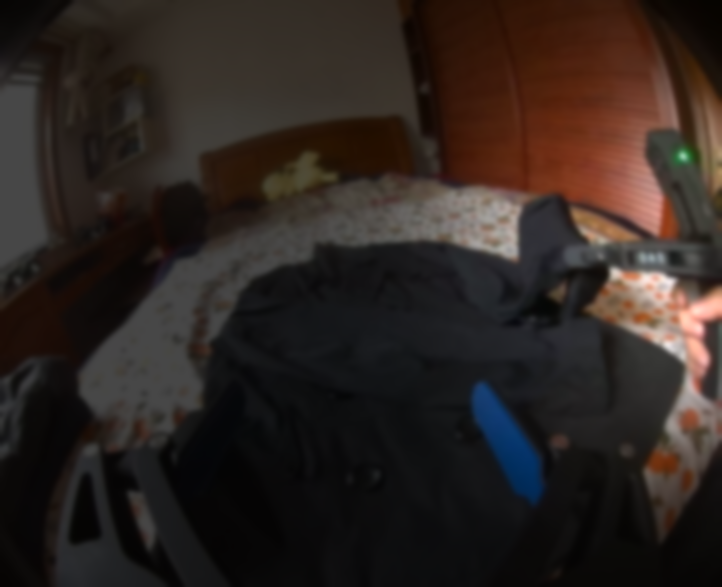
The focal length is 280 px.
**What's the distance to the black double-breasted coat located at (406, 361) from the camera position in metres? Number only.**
0.272

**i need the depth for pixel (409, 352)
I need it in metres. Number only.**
0.294

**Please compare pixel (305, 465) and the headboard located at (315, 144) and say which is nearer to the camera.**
pixel (305, 465)

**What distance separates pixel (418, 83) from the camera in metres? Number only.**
1.646

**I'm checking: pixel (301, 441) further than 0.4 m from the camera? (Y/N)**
N.

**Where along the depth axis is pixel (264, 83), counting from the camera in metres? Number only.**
1.474

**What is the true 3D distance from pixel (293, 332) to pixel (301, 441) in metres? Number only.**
0.184

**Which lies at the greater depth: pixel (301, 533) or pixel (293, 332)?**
pixel (293, 332)

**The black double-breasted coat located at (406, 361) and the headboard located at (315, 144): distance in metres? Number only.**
1.893

